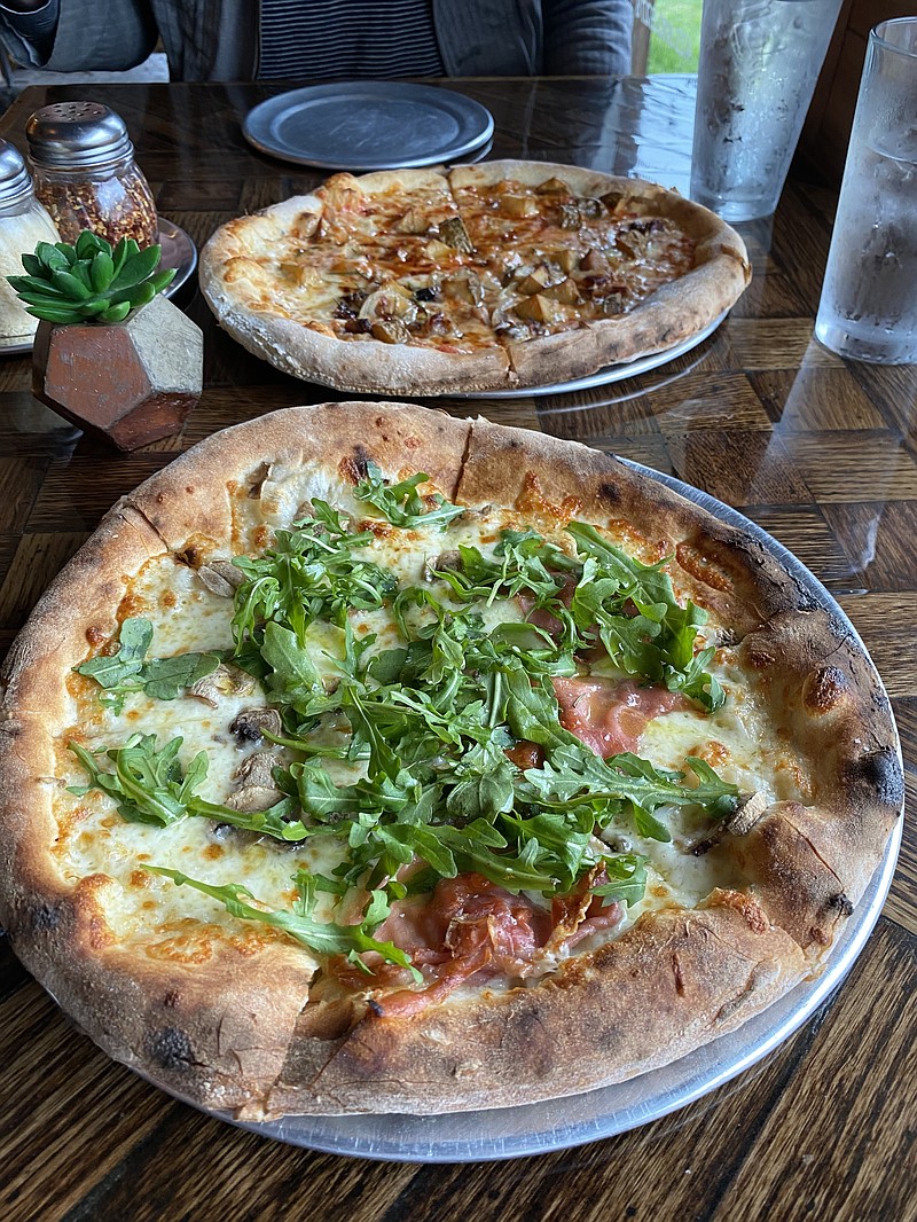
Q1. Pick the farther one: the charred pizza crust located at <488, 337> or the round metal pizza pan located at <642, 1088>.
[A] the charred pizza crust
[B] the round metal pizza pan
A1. A

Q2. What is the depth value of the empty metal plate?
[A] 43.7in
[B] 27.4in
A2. A

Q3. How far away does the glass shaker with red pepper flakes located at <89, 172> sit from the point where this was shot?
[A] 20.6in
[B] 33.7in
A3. B

